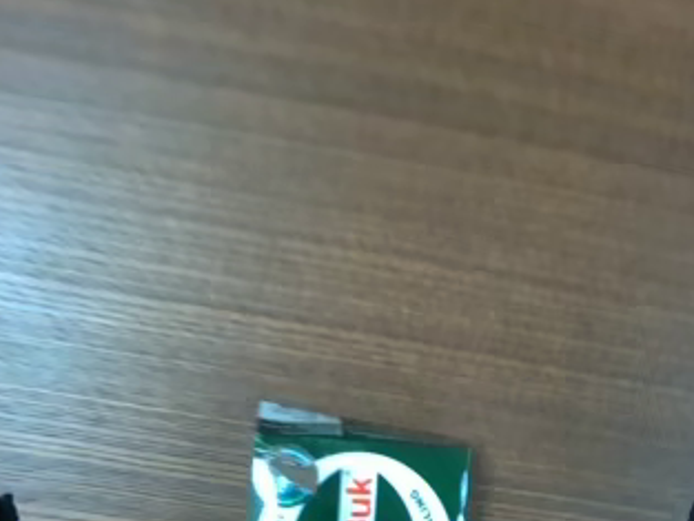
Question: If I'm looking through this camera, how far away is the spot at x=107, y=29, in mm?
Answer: Around 248 mm.

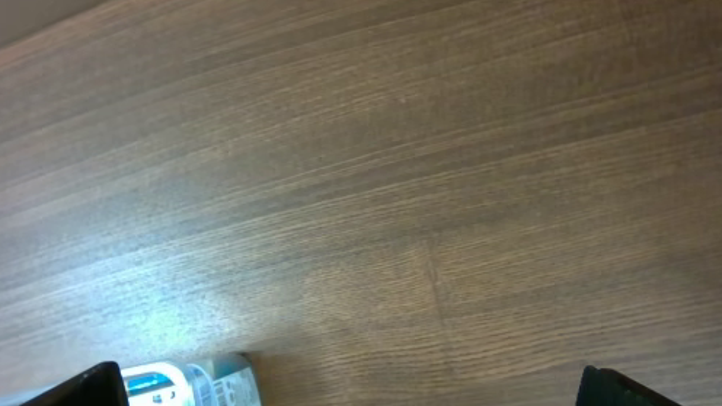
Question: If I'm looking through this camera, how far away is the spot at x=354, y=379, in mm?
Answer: Around 327 mm.

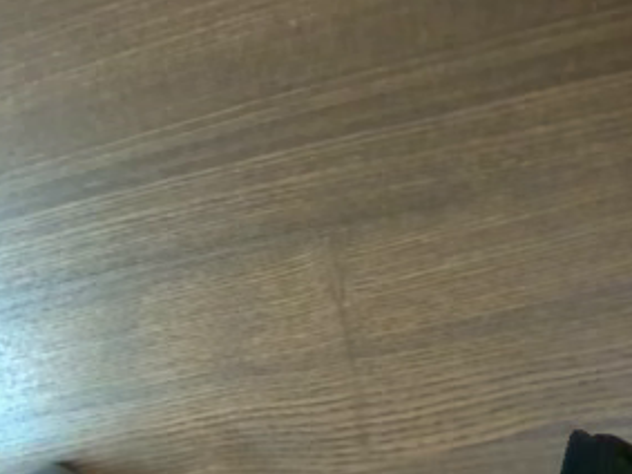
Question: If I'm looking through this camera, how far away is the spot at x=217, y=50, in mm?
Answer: Around 347 mm.

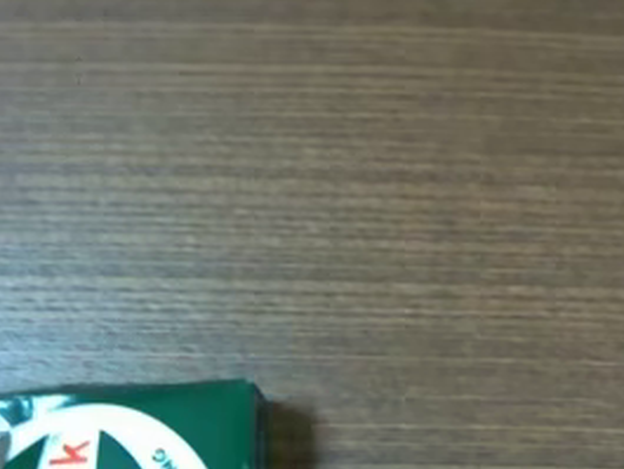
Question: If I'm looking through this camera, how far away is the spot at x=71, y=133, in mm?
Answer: Around 205 mm.

